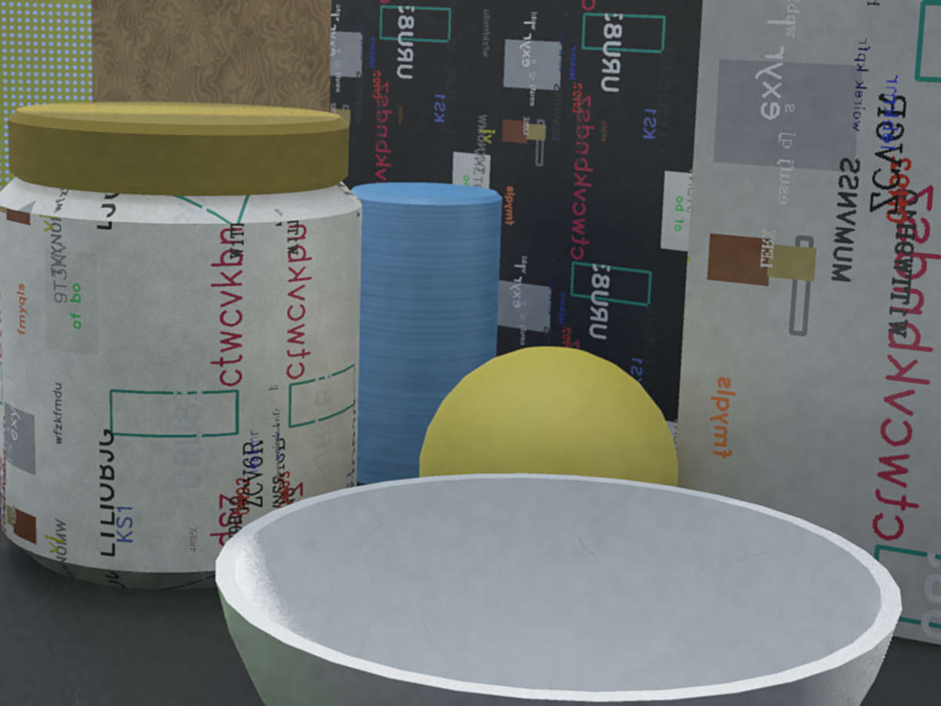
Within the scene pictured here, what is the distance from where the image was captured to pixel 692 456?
1.221 feet

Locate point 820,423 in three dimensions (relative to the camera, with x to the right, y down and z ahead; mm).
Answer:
(74, 15, 358)

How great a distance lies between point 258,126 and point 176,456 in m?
0.072

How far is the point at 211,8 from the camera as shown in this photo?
0.962m

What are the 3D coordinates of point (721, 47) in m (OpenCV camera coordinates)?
(0.052, -0.063, 0.354)

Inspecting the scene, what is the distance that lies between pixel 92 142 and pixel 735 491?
0.509 ft

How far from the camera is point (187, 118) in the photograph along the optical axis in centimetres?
37.2

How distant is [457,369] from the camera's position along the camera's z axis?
0.447 m

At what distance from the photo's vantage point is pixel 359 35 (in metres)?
0.517

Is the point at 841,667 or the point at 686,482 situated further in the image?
the point at 686,482

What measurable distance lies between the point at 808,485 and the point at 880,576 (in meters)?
0.087

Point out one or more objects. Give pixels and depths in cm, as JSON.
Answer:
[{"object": "cylinder", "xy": [420, 312], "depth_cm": 44.1}]

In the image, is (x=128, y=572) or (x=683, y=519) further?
(x=128, y=572)

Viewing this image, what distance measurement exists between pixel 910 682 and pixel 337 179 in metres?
0.162

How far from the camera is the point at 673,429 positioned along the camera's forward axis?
0.479m

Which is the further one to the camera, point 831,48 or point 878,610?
point 831,48

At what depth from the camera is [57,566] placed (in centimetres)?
37.7

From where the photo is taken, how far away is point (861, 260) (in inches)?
13.72
